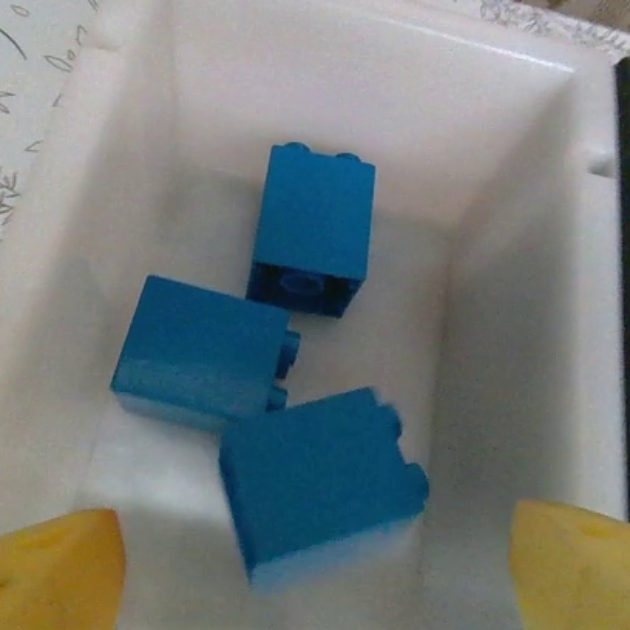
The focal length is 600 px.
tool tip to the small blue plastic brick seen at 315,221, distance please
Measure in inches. 3.8
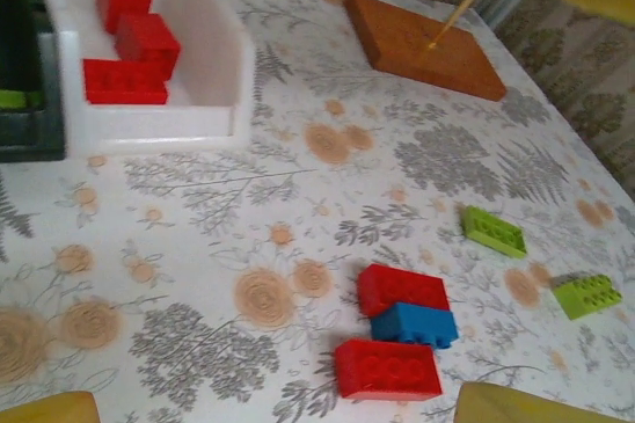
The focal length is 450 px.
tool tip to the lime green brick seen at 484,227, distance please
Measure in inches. 15.0
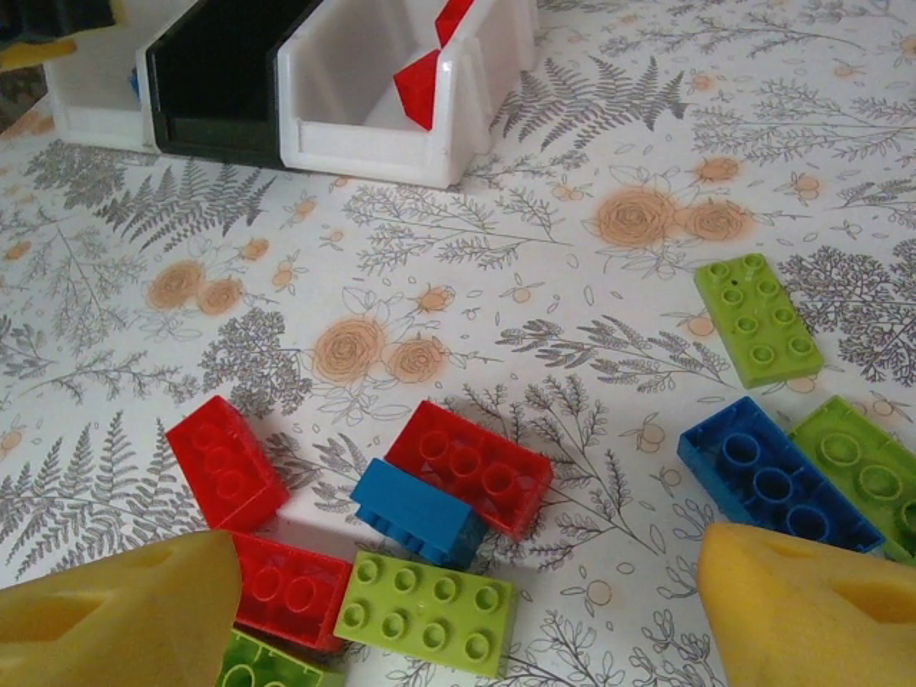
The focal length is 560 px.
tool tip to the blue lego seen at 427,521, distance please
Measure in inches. 4.8
